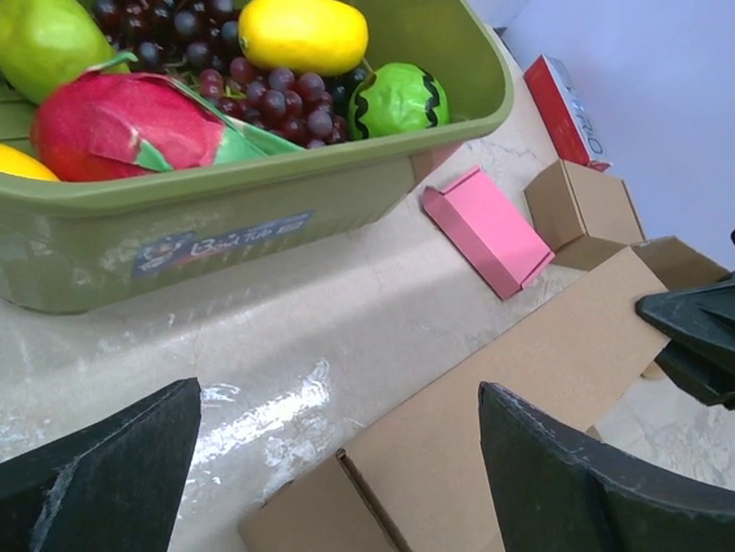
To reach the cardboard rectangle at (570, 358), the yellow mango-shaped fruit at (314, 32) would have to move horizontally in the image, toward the right.
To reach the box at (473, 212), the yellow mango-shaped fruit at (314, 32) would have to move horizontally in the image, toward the right.
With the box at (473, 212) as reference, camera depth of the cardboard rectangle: closer.
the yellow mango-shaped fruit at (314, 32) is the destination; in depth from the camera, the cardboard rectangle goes farther
